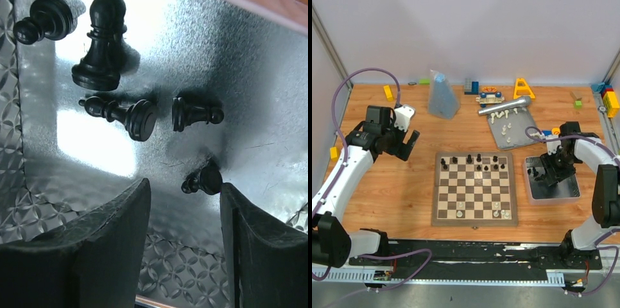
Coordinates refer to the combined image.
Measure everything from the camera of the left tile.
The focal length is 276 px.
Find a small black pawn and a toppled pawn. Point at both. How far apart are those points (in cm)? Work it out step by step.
Small black pawn: pixel (203, 180), depth ≈ 15.2 cm
Toppled pawn: pixel (47, 22), depth ≈ 10.6 cm
Offset in the image plane ≈ 9.0 cm
Depth offset = 15.2 - 10.6 = 4.6 cm
Total distance = √(offset in the image plane² + depth offset²) = √(9.0² + 4.6²) = 10.1 cm
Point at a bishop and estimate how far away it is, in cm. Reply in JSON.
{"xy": [121, 114], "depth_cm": 12.9}
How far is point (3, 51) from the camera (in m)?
0.116
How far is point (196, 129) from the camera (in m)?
0.141
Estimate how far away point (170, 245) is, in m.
0.203
